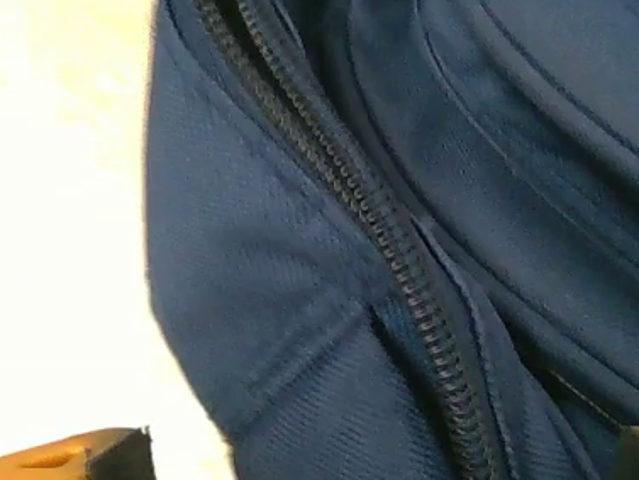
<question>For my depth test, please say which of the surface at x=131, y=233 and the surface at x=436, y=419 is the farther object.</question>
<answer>The surface at x=131, y=233</answer>
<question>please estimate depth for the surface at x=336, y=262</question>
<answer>About 10 centimeters</answer>
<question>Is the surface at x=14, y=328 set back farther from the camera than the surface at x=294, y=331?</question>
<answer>Yes</answer>
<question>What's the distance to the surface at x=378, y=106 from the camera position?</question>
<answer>About 13 centimeters</answer>
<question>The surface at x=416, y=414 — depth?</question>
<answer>About 9 centimeters</answer>
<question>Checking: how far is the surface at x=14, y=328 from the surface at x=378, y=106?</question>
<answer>About 11 centimeters</answer>
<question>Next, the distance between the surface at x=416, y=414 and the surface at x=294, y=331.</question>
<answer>About 2 centimeters</answer>
